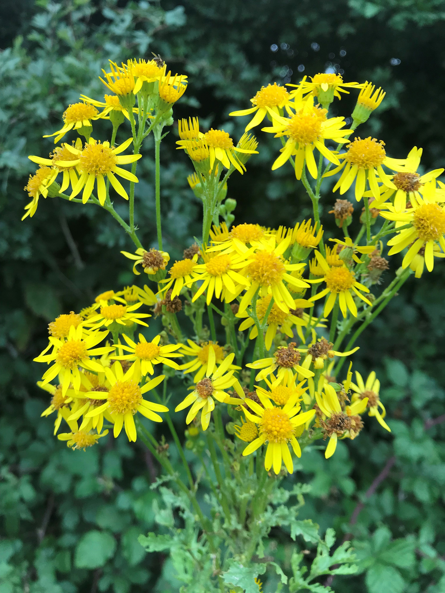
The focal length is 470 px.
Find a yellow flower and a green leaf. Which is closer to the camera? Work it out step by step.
Yellow flower: at (308, 137), depth ≈ 12.1 cm
Green leaf: at (94, 550), depth ≈ 25.3 cm
Depths: 12.1 < 25.3
Answer: yellow flower
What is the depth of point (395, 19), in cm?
25.5
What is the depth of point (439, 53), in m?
0.296
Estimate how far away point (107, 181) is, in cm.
13.4
